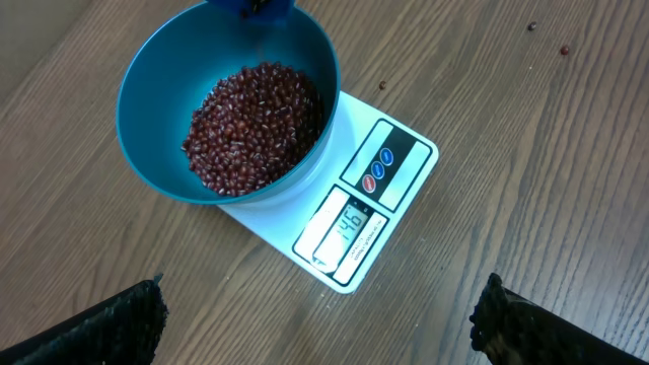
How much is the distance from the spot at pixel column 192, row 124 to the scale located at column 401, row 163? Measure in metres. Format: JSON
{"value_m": 0.188}
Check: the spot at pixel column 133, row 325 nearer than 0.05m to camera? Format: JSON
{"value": false}
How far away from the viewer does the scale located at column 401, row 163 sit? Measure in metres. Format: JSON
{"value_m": 0.285}
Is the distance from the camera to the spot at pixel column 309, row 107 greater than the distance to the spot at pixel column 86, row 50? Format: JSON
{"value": false}
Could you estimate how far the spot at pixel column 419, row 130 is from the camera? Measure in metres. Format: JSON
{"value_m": 0.309}
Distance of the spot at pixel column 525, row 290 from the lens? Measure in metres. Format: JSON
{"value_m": 0.258}
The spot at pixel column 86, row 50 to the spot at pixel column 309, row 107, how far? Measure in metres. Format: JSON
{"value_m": 0.329}
